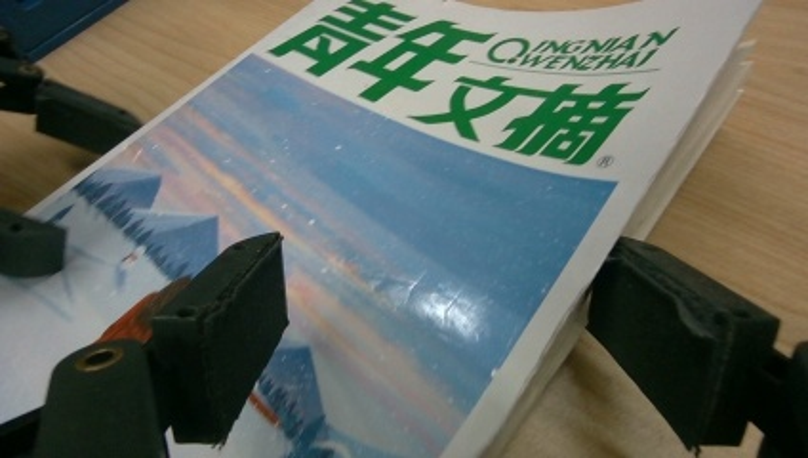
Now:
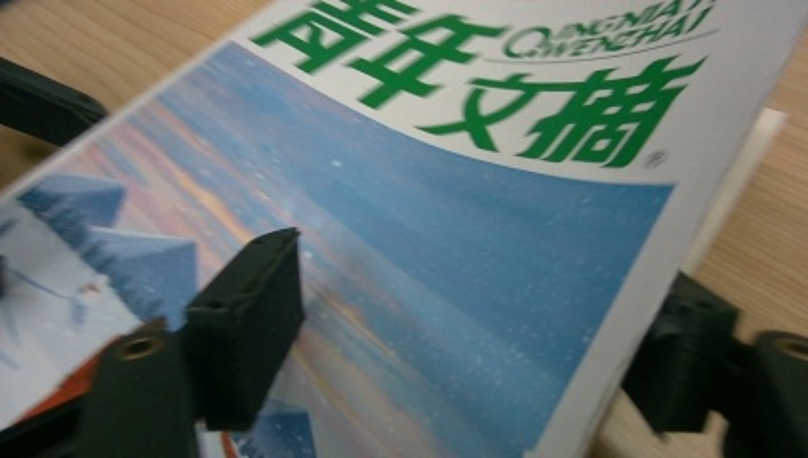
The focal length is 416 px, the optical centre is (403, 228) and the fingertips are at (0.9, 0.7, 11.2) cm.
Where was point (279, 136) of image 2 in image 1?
[290, 128]
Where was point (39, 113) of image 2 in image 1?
[84, 127]
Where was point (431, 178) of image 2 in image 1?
[420, 160]
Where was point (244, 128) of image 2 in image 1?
[261, 124]
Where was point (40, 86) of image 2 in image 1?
[89, 104]
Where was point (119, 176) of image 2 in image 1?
[155, 168]
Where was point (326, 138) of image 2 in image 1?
[330, 127]
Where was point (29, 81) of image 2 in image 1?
[79, 100]
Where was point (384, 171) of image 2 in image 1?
[379, 153]
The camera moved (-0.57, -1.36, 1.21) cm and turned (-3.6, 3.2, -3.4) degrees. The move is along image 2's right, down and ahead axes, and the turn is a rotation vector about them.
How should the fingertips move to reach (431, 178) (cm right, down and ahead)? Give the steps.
Same point in image 1: (420, 160)
Lens distortion: small
Without the rotation = (420, 160) rotated by (3.6, -3.2, 3.4) degrees = (402, 133)
Parallax in y = 133 - 178 = -45 px
Pixels from centre = 133 - 228 = -95 px
Depth = (focal length × move down - pixels from centre × move ahead) / parallax = (416 × (-1.36) - (-95) × 1.21) / (-45) = (-565.76 - (-114.95)) / (-45) = -450.81 / (-45) = 10.0 cm
Right of the camera = (x - centre x) × depth / focal length = (431 - 403) × 10.0 / 416 = 0.7 cm
Down from the camera = (y - centre y) × depth / focal length = (178 - 228) × 10.0 / 416 = -1.2 cm
Offset = (right, down, depth) - fingertips = (0.7, -1.2, 10.0) - (0.9, 0.7, 11.2) = (-0.2, -1.9, -1.2) cm
If I closed now, would that point be between the fingertips? no
